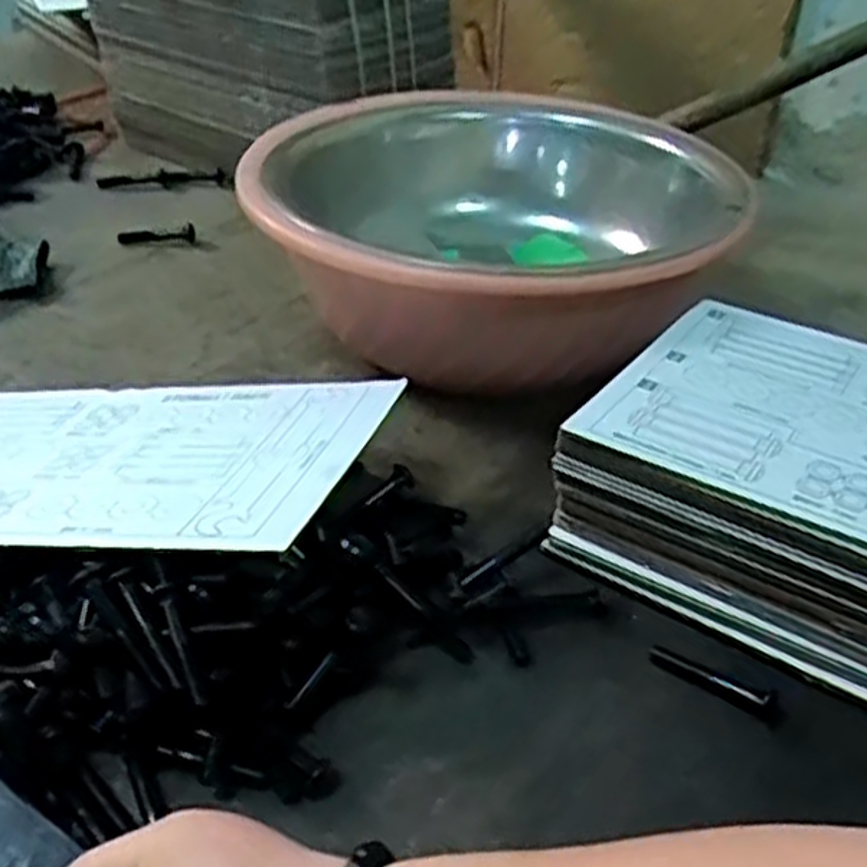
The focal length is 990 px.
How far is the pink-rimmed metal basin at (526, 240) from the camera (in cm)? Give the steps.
Edges: (235, 198), (756, 198)
Actual size ≈ 40.0 cm
Size in pixels = 756 − 235 = 521 px
Depth = focal length × actual size ÷ size in pixels = 990 × 40.0 ÷ 521 = 76.0 cm
